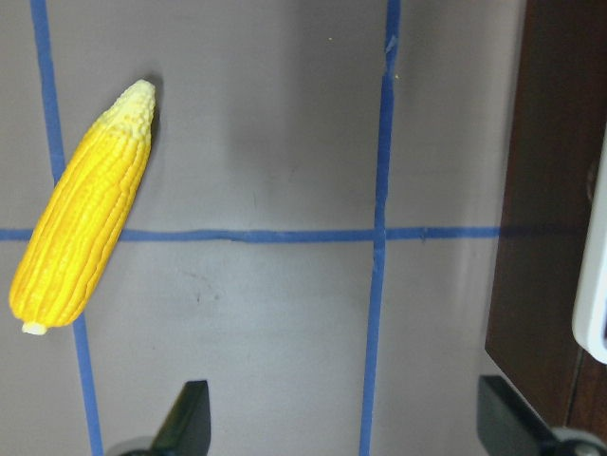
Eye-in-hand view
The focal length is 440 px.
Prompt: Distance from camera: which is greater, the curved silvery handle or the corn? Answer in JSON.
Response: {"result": "corn"}

